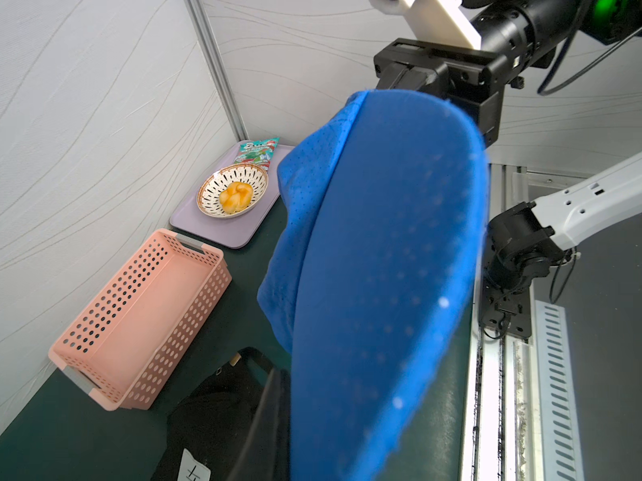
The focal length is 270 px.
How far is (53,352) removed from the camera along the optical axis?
0.431 m

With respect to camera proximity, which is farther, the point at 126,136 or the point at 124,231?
the point at 124,231

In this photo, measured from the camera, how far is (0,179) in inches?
15.06

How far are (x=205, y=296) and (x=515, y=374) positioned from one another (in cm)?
52.0

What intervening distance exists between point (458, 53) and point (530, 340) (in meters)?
0.445

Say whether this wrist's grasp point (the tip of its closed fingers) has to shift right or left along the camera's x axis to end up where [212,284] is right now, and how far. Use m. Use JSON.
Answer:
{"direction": "left", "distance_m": 0.205}

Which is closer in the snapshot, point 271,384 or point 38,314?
point 271,384

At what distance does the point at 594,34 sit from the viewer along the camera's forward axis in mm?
221

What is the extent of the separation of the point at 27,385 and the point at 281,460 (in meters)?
0.726

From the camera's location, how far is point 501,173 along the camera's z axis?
67.9 cm

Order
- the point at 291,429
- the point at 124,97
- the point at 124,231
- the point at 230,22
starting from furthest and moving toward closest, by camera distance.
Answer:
the point at 230,22 > the point at 124,231 > the point at 124,97 > the point at 291,429

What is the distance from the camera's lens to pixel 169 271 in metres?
0.601

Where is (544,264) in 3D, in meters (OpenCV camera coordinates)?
(0.317, 0.031, 0.422)

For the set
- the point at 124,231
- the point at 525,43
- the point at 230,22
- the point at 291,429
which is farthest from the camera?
the point at 230,22

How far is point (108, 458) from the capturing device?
0.411 m

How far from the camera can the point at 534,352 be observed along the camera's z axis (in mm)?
453

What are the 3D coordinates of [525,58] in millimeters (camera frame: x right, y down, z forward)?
(145, -122, 205)

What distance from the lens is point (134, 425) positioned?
1.428ft

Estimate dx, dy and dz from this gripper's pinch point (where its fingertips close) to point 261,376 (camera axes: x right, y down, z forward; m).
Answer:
(-0.096, 0.172, 0.367)

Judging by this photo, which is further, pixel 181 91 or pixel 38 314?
pixel 181 91

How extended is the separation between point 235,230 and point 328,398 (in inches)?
24.88

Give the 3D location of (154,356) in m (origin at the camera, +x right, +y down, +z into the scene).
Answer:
(-0.274, 0.177, 0.421)

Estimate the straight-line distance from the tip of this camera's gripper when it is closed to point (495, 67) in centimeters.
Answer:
21.2

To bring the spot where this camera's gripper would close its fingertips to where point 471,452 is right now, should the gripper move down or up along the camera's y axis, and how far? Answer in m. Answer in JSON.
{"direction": "down", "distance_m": 0.218}

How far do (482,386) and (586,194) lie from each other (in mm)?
288

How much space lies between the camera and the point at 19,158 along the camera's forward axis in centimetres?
40.0

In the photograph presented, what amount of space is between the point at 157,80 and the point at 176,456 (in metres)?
0.700
